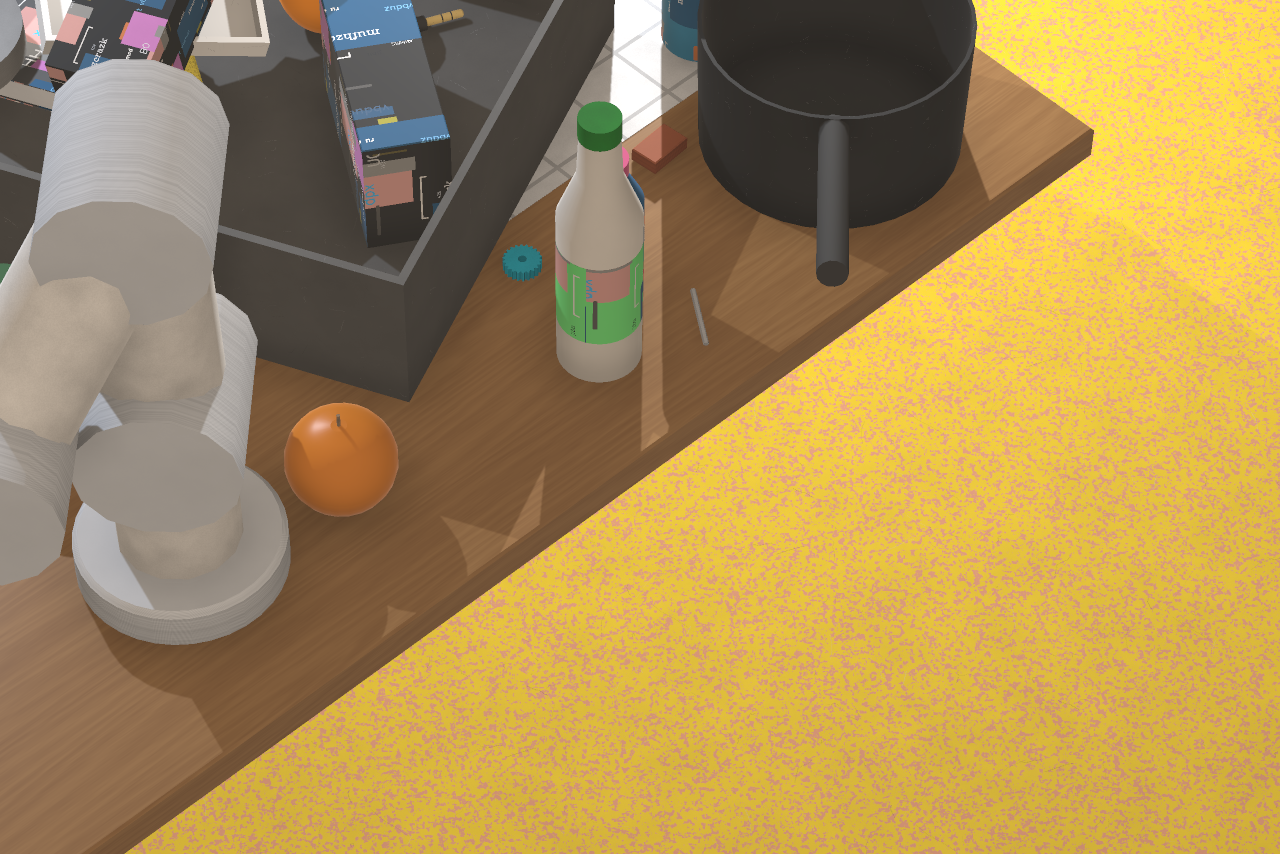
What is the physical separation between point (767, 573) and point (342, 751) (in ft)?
1.38

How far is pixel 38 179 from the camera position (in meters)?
2.80

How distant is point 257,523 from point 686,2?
553mm

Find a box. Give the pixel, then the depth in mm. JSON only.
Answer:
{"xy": [385, 115], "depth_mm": 2865}

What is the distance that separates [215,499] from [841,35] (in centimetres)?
71.3

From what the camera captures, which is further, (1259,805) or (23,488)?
(1259,805)

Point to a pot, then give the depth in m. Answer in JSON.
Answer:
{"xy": [833, 79], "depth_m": 3.033}

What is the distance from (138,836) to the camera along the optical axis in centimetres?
261.5

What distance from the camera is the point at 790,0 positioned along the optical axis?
3025 millimetres

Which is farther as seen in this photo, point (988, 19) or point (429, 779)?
point (988, 19)

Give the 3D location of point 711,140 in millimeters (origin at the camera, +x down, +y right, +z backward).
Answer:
(-207, 52, -2949)

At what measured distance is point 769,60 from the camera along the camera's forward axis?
9.990 feet

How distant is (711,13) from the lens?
2.96 metres

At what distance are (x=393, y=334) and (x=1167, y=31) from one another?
153.7 cm

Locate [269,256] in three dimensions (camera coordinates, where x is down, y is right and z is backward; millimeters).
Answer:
(-116, -251, -2766)

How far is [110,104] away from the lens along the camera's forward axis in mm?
2433

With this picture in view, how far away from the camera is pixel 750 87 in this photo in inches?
119.15

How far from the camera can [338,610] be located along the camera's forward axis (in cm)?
270.9

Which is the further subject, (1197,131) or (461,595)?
(1197,131)
